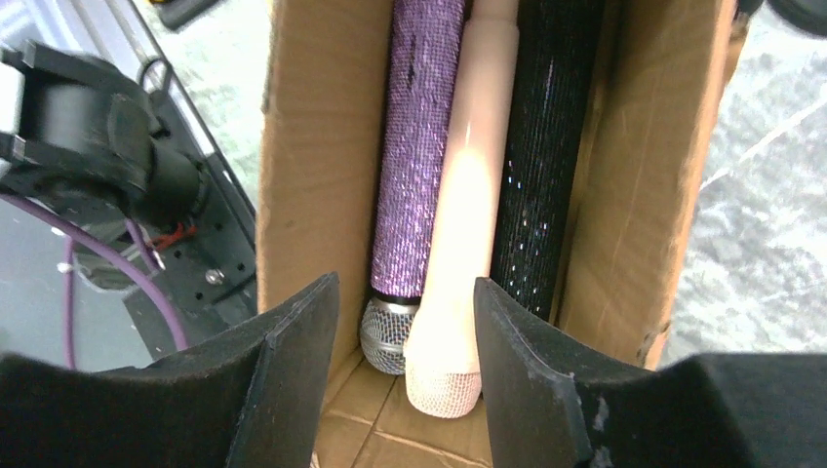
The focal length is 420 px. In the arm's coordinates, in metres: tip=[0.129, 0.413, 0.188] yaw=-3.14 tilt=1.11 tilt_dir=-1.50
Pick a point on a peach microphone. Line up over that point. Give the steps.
Peach microphone: at (473, 175)
Going straight down, the gripper lands at: (433, 301)
Offset right in the picture: about 0.023 m
Offset up in the picture: about 0.064 m
Picture right, in the arm's axes = (cos(yaw), sin(yaw)) = (cos(-3.14), sin(-3.14)) = (-1.000, -0.002)
Picture up, in the arm's axes = (-sin(yaw), cos(yaw)) = (0.002, -1.000)
Move = offset right * picture right + offset up * picture up = 0.023 * (-1.000, -0.002) + 0.064 * (0.002, -1.000) = (-0.023, -0.064) m
Goal = tip + move = (0.129, 0.413) + (-0.023, -0.064) = (0.106, 0.349) m
Distance to move = sqrt((-0.023)^2 + (-0.064)^2) = 0.068 m
Lined up before moving (within 0.02 m)? 0.068 >= 0.02, so no
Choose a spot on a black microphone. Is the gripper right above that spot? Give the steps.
Black microphone: at (545, 146)
Going straight down, the gripper lands at: (433, 301)
Offset right in the picture: about 0.061 m
Offset up in the picture: about 0.078 m
Picture right, in the arm's axes = (cos(yaw), sin(yaw)) = (cos(-3.14), sin(-3.14)) = (-1.000, -0.002)
Picture up, in the arm's axes = (-sin(yaw), cos(yaw)) = (0.002, -1.000)
Move = offset right * picture right + offset up * picture up = 0.061 * (-1.000, -0.002) + 0.078 * (0.002, -1.000) = (-0.061, -0.078) m
Goal = tip + move = (0.129, 0.413) + (-0.061, -0.078) = (0.068, 0.335) m
Distance to move = sqrt((-0.061)^2 + (-0.078)^2) = 0.099 m
Lined up (within 0.02 m)? 0.099 >= 0.02, so no
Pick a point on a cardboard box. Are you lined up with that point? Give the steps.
Cardboard box: at (644, 146)
Going straight down, the gripper lands at: (433, 301)
Offset right in the picture: about 0.091 m
Offset up in the picture: about 0.055 m
Picture right, in the arm's axes = (cos(yaw), sin(yaw)) = (cos(-3.14), sin(-3.14)) = (-1.000, -0.002)
Picture up, in the arm's axes = (-sin(yaw), cos(yaw)) = (0.002, -1.000)
Move = offset right * picture right + offset up * picture up = 0.091 * (-1.000, -0.002) + 0.055 * (0.002, -1.000) = (-0.091, -0.055) m
Goal = tip + move = (0.129, 0.413) + (-0.091, -0.055) = (0.038, 0.358) m
Distance to move = sqrt((-0.091)^2 + (-0.055)^2) = 0.106 m
Lined up (within 0.02 m)? 0.106 >= 0.02, so no
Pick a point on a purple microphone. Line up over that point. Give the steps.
Purple microphone: at (410, 146)
Going straight down, the gripper lands at: (433, 301)
Offset right in the picture: about -0.011 m
Offset up in the picture: about 0.084 m
Picture right, in the arm's axes = (cos(yaw), sin(yaw)) = (cos(-3.14), sin(-3.14)) = (-1.000, -0.002)
Picture up, in the arm's axes = (-sin(yaw), cos(yaw)) = (0.002, -1.000)
Move = offset right * picture right + offset up * picture up = -0.011 * (-1.000, -0.002) + 0.084 * (0.002, -1.000) = (0.011, -0.084) m
Goal = tip + move = (0.129, 0.413) + (0.011, -0.084) = (0.140, 0.329) m
Distance to move = sqrt(0.011^2 + (-0.084)^2) = 0.085 m
Lined up before moving (within 0.02 m)? 0.085 >= 0.02, so no
